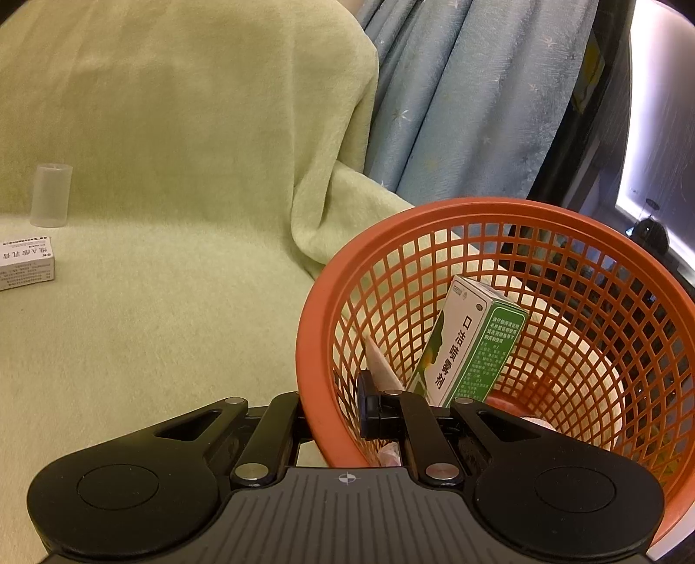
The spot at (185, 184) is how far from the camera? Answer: approx. 351 millimeters
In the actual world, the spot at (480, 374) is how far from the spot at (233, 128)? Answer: approx. 378 millimeters
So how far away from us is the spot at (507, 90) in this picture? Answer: approx. 326 millimeters
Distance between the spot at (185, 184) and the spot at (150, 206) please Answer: approx. 53 millimeters
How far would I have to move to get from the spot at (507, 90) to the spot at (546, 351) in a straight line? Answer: approx. 353 millimeters
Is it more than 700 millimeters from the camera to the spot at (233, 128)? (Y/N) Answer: N
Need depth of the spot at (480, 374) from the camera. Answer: approx. 154 millimeters
